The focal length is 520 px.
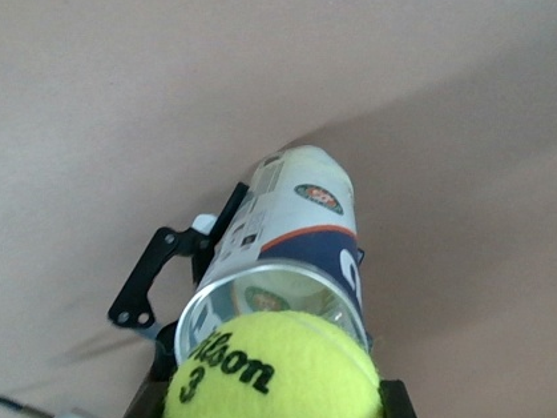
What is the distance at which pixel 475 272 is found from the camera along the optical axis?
1.315 ft

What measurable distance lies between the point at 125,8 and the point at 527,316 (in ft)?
1.266

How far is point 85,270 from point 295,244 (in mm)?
291

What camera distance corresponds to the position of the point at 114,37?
0.367 meters

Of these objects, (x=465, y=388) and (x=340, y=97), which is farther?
(x=465, y=388)

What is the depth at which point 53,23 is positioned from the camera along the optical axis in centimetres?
36.8

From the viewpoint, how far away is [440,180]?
0.377 meters

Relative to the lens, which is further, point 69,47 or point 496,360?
point 496,360

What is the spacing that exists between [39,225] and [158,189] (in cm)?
10.8

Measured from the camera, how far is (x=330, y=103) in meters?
0.366

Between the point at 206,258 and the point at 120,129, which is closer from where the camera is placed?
the point at 206,258

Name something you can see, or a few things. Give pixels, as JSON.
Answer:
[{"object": "clear can", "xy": [286, 258]}]

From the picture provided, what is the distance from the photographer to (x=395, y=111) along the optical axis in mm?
363

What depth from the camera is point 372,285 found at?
415 millimetres

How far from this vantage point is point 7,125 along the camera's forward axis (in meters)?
0.399

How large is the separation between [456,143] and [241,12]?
177 millimetres

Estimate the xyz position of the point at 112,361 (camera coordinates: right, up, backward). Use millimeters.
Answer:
(-150, -138, -472)

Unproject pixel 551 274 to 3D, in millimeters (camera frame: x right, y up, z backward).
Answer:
(216, -52, -394)
